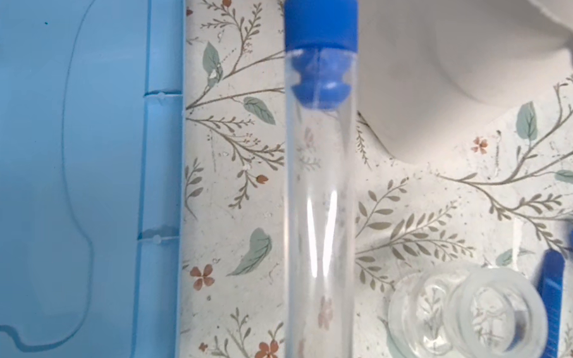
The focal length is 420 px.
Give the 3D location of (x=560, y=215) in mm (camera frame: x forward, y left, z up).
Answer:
(246, -165, -20)

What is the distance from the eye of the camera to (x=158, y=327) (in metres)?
0.217

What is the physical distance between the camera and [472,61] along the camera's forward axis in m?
0.141

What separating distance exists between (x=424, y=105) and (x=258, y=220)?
0.106 m

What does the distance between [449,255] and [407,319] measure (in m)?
0.042

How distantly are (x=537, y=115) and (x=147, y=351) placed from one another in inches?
10.23

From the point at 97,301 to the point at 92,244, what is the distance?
0.086 feet

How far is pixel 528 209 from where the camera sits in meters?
0.246

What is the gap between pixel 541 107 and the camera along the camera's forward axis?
26.5 cm

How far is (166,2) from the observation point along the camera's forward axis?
0.266 metres

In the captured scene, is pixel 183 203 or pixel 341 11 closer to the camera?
pixel 341 11

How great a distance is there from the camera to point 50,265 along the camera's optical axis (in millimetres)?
222

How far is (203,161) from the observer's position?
0.803 ft

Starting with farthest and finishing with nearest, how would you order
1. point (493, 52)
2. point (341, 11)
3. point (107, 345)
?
1. point (107, 345)
2. point (493, 52)
3. point (341, 11)

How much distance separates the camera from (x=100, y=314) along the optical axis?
216 mm

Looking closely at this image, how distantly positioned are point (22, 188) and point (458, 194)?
0.238m

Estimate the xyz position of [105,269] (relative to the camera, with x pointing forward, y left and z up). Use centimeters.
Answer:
(22.2, 8.9, -4.2)

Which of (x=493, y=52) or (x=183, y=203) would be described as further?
(x=183, y=203)

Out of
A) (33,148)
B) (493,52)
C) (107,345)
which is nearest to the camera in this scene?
(493,52)

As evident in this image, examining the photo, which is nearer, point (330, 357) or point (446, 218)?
point (330, 357)

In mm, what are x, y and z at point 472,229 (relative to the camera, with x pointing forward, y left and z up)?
(242, -109, -27)

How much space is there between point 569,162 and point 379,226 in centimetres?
13.1

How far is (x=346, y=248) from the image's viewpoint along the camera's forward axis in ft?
0.287
